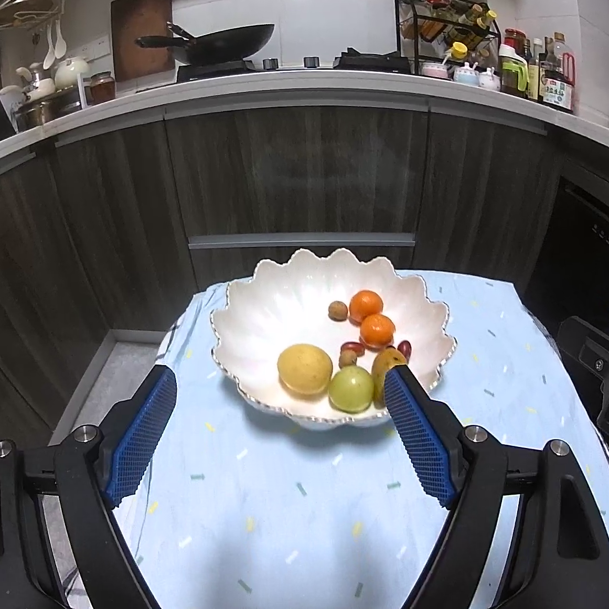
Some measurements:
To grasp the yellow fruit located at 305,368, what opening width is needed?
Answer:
0.057 m.
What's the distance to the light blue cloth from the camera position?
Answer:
0.241 m.
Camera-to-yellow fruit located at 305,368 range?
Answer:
0.318 m.
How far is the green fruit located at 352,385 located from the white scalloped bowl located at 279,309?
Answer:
0.174 m.
